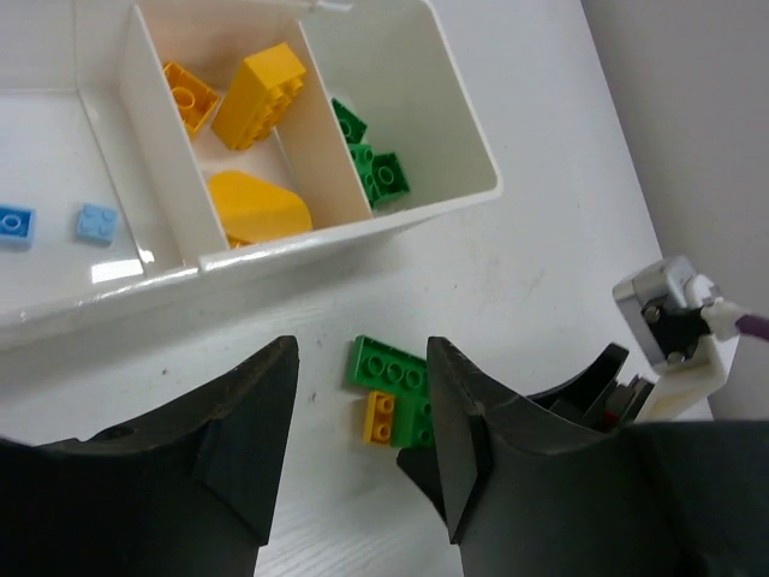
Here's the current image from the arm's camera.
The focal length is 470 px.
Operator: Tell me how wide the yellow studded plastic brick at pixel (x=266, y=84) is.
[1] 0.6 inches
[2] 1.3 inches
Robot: [2] 1.3 inches
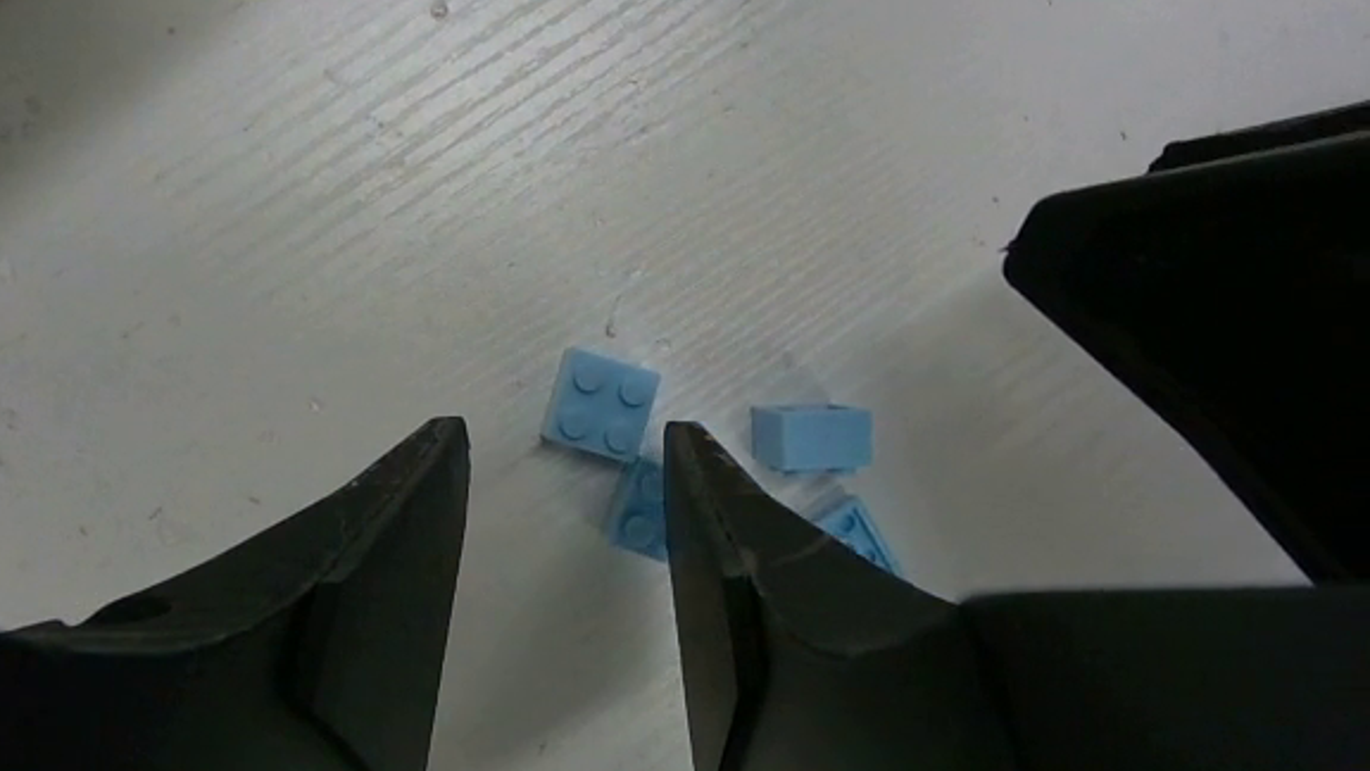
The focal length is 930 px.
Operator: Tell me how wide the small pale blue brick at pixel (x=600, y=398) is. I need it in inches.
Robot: 0.7 inches.
